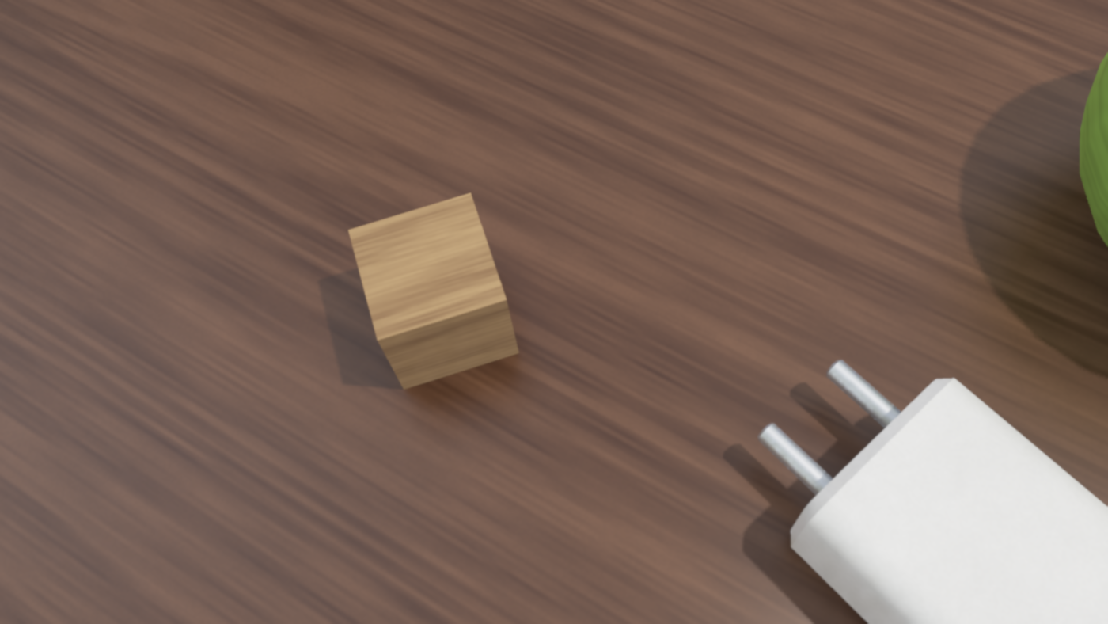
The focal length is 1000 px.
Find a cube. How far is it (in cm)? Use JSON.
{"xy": [434, 291], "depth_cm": 19.2}
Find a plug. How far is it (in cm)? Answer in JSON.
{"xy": [949, 518], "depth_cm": 16.7}
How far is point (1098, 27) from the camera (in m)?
0.241
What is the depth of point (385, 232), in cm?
19.8
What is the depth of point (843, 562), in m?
0.170
